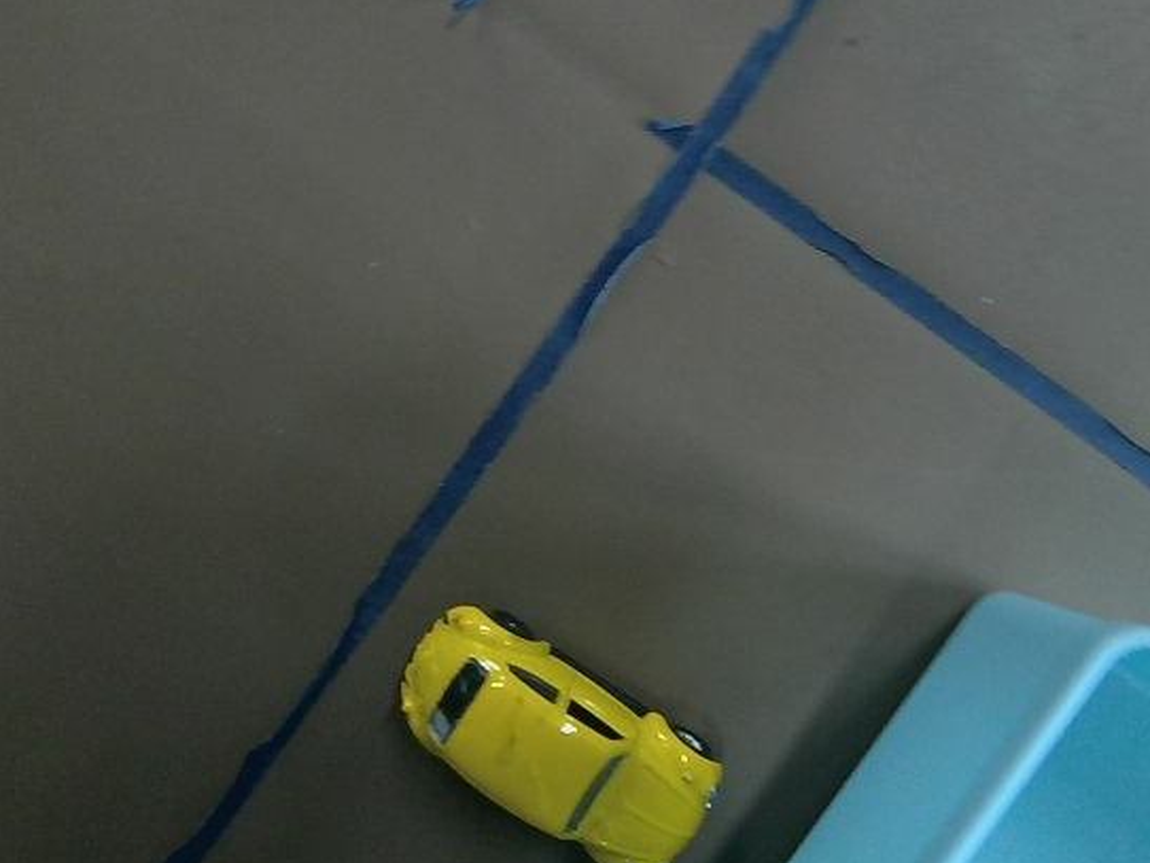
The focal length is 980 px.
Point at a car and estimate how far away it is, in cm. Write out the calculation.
Location: (546, 738)
Endpoints: (413, 650), (694, 832)
Span in the image = √((694 - 413)² + (832 - 650)²) = 335 px
Actual span ≈ 10.5 cm
Distance = focal length × actual span / span in the image = 980 × 10.5 / 335 = 30.7 cm
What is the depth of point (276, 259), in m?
0.329
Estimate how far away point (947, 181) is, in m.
0.324
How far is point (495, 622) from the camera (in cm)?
31.4
